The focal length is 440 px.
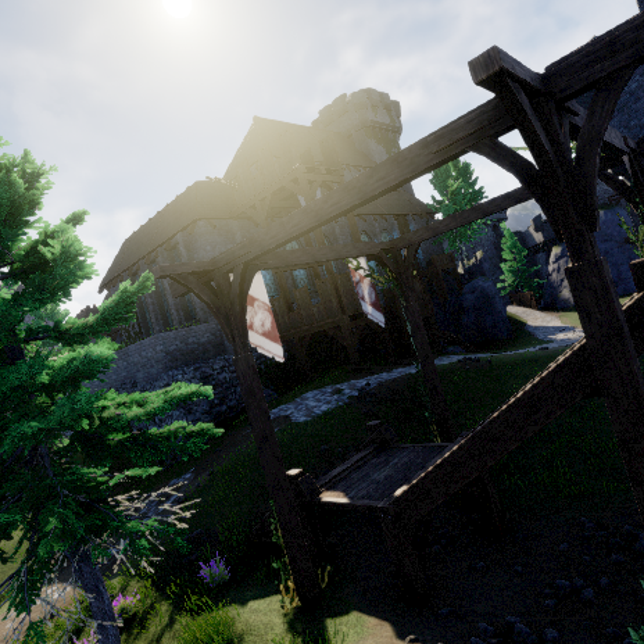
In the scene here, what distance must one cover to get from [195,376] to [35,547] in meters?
15.8

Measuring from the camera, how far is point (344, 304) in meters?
22.7

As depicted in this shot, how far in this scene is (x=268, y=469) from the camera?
333 inches

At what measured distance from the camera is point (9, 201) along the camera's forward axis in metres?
7.02

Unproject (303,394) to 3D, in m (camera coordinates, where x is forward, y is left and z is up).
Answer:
(20.77, 0.78, -3.28)

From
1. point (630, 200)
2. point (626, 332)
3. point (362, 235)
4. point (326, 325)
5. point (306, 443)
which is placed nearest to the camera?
point (626, 332)

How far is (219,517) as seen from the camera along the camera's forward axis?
1320 centimetres

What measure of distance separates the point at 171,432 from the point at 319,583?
4365 mm

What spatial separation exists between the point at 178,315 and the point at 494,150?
27437 millimetres

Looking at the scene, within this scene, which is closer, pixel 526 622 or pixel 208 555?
pixel 526 622

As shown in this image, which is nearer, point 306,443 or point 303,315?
point 306,443

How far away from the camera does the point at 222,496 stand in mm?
14205

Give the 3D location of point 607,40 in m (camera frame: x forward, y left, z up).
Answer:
(3.53, -2.49, 2.46)

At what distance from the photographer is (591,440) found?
536 inches

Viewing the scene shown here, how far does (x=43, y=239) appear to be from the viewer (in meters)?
8.23

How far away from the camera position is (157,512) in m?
16.3

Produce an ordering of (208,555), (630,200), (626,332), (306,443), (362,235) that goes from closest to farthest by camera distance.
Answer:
(626,332) → (630,200) → (208,555) → (306,443) → (362,235)

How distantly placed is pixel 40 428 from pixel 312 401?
45.0 feet

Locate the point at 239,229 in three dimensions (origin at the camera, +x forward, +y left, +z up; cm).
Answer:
(2757, 499, 575)

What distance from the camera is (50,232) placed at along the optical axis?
27.8 ft

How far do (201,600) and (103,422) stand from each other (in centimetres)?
538

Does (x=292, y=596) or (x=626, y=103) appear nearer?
(x=292, y=596)

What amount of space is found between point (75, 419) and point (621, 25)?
813 cm
